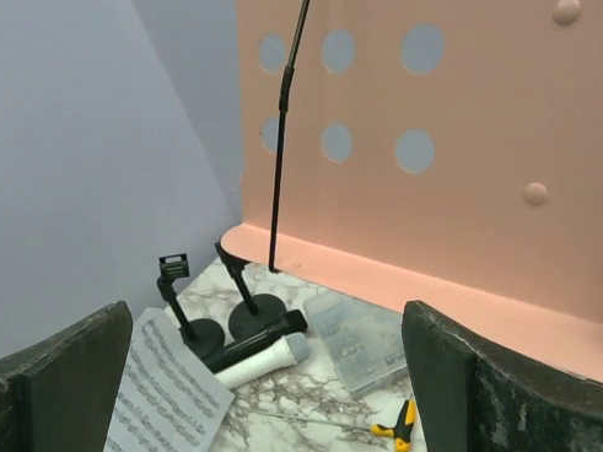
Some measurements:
Prompt: Tell me the distance between the camera and the surface at (93, 267).
Response: Around 35.2 in.

Prompt: Tell me the distance between the camera and the surface at (322, 393).
Response: Around 28.5 in.

Prompt: Tell me the distance between the camera and the surface at (477, 89).
Response: Around 7.5 in.

Prompt: Tell me the distance between the camera and the surface at (5, 30).
Response: Around 28.5 in.

Prompt: Tell me the distance between the camera and the surface at (550, 447).
Response: Around 2.6 in.

